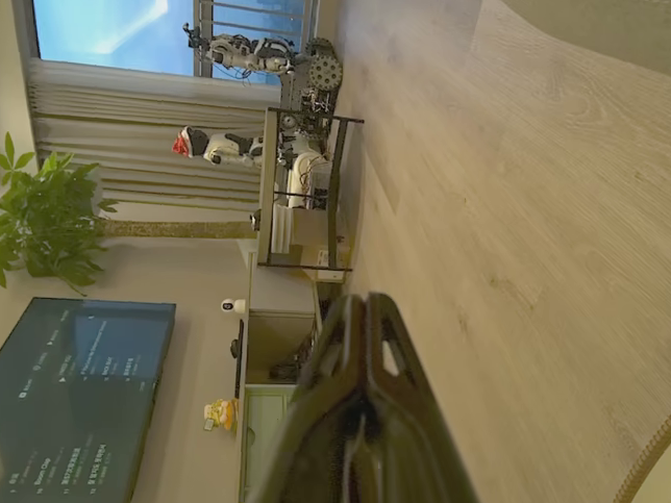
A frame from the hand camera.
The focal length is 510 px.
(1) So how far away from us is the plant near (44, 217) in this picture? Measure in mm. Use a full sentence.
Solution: The plant near (44, 217) lies at roughly 3261 mm from the camera.
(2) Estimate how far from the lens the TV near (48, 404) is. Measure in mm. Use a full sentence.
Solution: In this image, the depth of the TV near (48, 404) is roughly 2317 mm.
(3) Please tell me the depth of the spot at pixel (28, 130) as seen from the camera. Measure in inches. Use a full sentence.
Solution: Along the camera's viewing axis, the spot at pixel (28, 130) is 143.3 in out.
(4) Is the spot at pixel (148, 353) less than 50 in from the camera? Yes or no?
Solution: No.
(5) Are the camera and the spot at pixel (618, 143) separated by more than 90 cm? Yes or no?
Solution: No.
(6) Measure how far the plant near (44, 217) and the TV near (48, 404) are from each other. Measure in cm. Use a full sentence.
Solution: The TV near (48, 404) lies at a distance from the plant near (44, 217) of about 138.9 cm.
